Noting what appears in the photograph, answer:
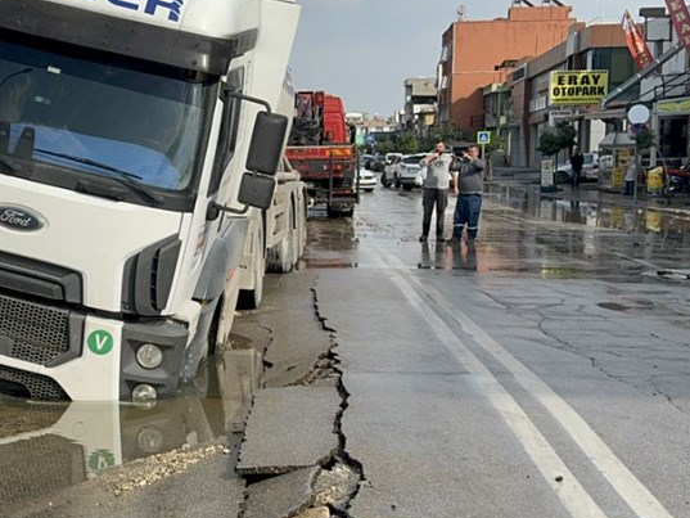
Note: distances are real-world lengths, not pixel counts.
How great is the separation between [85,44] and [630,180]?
45.7m

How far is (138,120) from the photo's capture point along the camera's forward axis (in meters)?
8.55

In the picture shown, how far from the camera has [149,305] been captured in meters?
8.51

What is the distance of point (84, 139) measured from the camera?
8.42 m

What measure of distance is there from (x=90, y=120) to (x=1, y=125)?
571 mm

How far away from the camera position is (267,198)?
9254mm

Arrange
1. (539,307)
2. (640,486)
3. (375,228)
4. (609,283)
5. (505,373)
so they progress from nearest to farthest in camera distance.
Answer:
(640,486) < (505,373) < (539,307) < (609,283) < (375,228)

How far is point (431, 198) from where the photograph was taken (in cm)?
2486

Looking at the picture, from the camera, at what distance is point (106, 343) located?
335 inches

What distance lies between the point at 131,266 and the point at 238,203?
1.78m

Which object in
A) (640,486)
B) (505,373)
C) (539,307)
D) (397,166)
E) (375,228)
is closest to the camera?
(640,486)

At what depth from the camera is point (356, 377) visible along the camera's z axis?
32.5 ft

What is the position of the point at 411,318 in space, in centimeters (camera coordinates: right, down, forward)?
(66, 60, 1357)

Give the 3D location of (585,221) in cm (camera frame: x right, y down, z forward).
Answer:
(587, -90, 3389)

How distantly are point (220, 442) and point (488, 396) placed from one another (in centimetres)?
214

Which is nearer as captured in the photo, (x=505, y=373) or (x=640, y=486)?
(x=640, y=486)

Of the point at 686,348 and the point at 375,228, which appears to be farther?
the point at 375,228

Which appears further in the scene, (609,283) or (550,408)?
(609,283)

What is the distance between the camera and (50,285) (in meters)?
8.29

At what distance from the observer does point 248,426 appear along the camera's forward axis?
7977 millimetres

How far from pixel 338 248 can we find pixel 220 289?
13283 millimetres

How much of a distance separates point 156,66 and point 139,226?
109 centimetres

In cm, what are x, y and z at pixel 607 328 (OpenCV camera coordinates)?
(248, 67, 1309)
